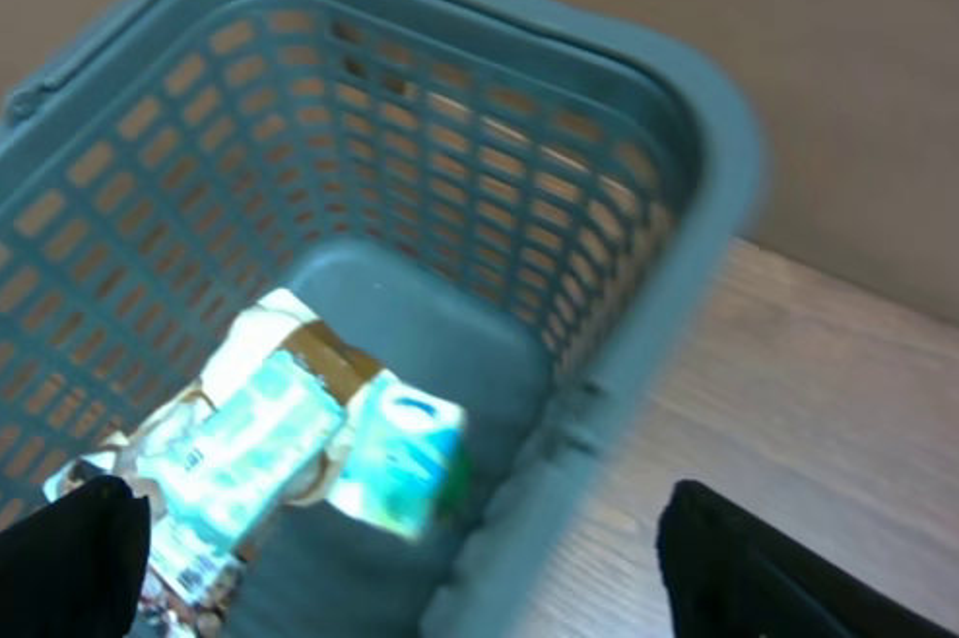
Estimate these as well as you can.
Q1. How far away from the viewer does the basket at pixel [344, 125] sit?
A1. roughly 41.3 cm

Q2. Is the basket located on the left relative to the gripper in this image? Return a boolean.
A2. true

